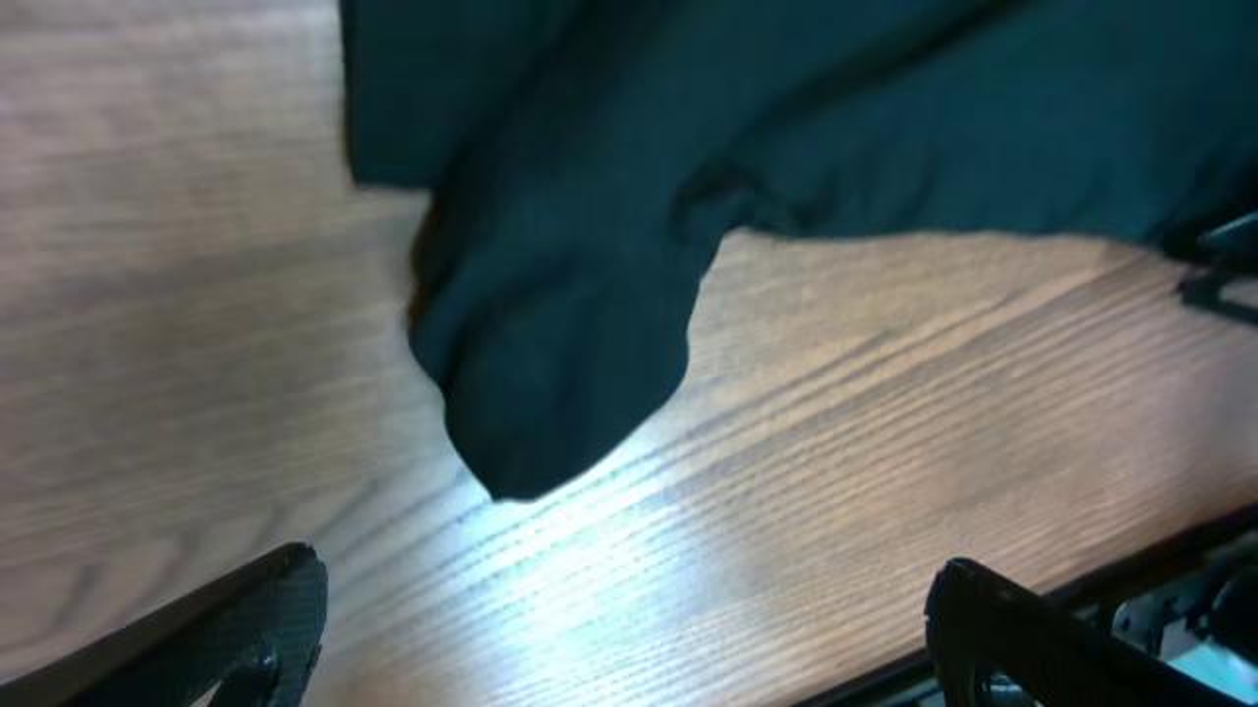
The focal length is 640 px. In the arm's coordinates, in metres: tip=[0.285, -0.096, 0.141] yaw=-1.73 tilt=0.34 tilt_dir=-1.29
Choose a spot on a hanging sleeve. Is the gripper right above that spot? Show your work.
Hanging sleeve: pixel (561, 354)
Spot straight below the gripper: (503, 328)
Gap right in the image ≈ 0.021 m
Gap up in the image ≈ -0.013 m
Image right, in the arm's axes = (cos(yaw), sin(yaw)) = (cos(-1.73), sin(-1.73)) = (-0.159, -0.987)
Image up, in the arm's axes = (-sin(yaw), cos(yaw)) = (0.987, -0.159)
Move = gap right × image right + gap up × image up = 0.021 × (-0.159, -0.987) + (-0.013) × (0.987, -0.159) = (-0.016, -0.019) m
Goal = tip + move = (0.285, -0.096) + (-0.016, -0.019) = (0.269, -0.115) m
Length of the move = √((-0.016)² + (-0.019)²) = 0.025 m
Lined up (within 0.02 m)? 0.025 ≥ 0.02, so no
